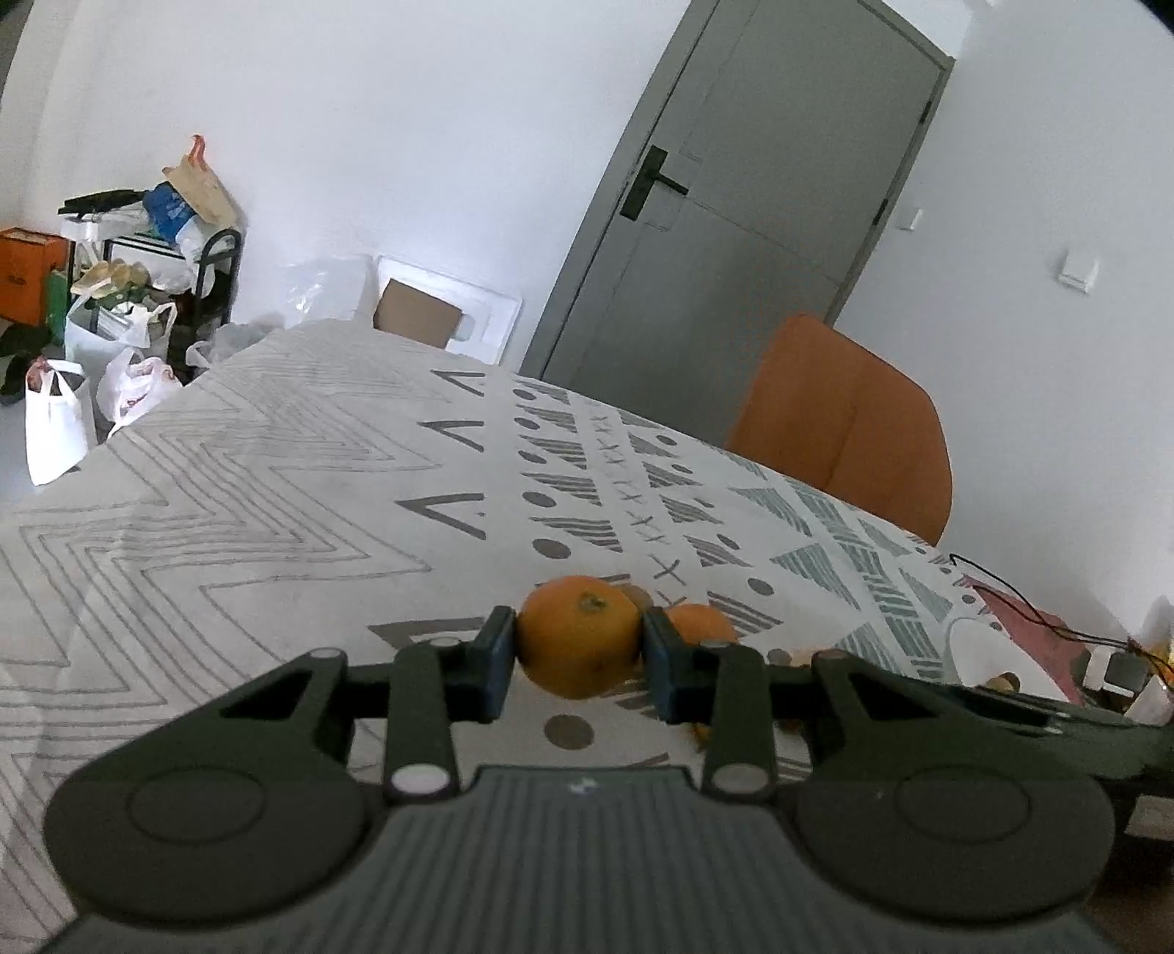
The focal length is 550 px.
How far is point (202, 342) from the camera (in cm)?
126.0
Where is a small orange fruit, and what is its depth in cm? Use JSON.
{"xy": [577, 624], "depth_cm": 13.0}
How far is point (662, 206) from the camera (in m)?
1.425
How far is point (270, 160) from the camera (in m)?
1.220
